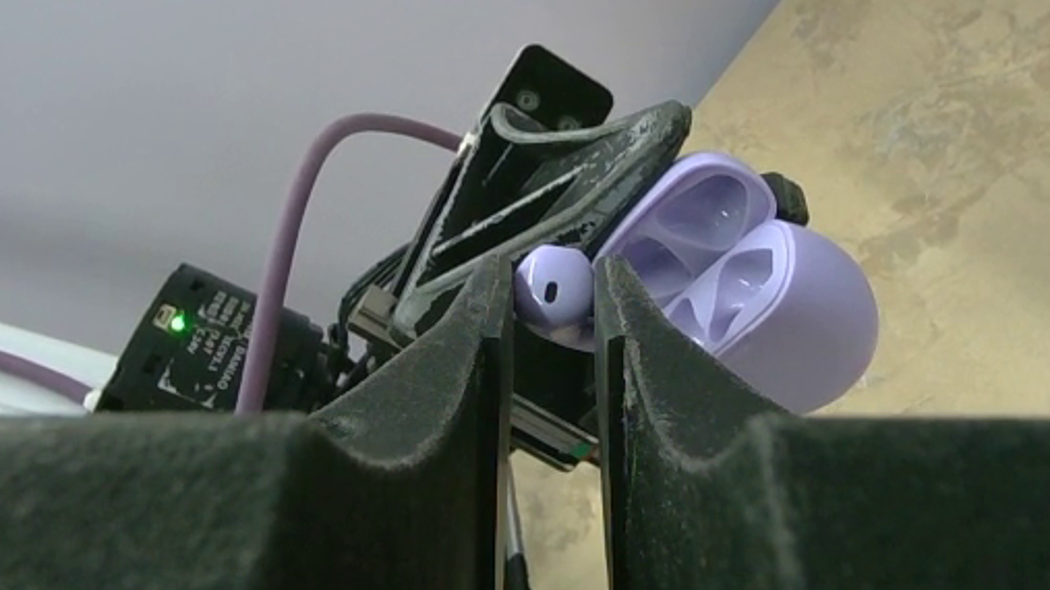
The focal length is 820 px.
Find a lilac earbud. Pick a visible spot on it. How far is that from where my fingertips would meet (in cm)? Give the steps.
Where the fingertips would meet: pixel (556, 271), depth ≈ 15.0 cm
Lilac earbud: pixel (556, 276), depth ≈ 14.0 cm
Forward = object depth - fingertip depth = 14.0 - 15.0 = -1.0 cm
Right of the fingertips ≈ 0.0 cm
Down from the fingertips ≈ 0.0 cm
Straight-line distance = sqrt(forward^2 + right^2 + down^2) = sqrt((-1.0)^2 + 0.0^2 + 0.0^2) = 1.0 cm
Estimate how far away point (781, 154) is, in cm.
53.6
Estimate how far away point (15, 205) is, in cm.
66.5
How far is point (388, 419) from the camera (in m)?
0.07
